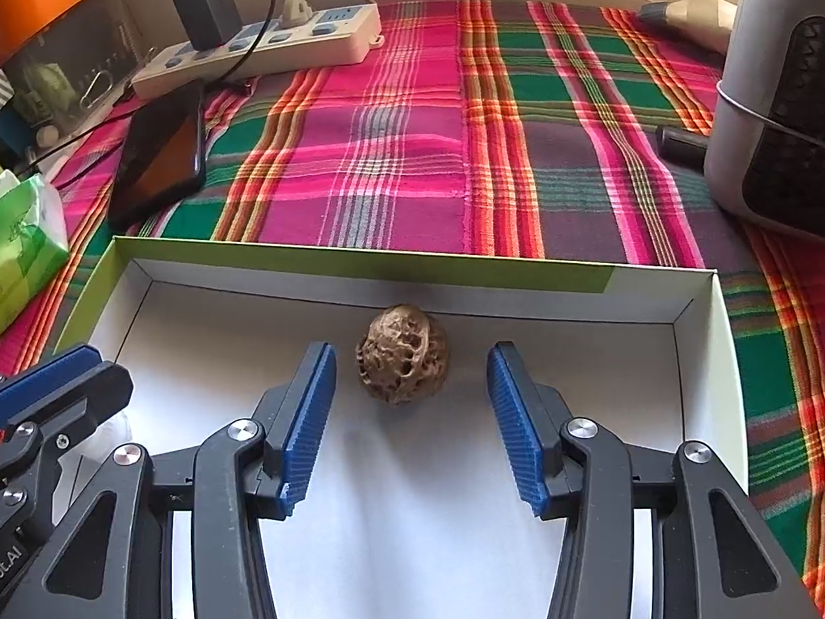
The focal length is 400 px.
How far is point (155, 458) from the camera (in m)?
0.069
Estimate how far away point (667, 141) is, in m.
0.183
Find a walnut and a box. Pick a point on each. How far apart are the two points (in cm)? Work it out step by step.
Walnut: pixel (401, 356), depth ≈ 11.3 cm
Box: pixel (412, 551), depth ≈ 9.8 cm
Gap across the image ≈ 6.1 cm
Depth gap = 11.3 − 9.8 = 1.5 cm
Distance = √(gap across the image² + depth gap²) = √(6.1² + 1.5²) = 6.3 cm
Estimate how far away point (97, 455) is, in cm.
12.0
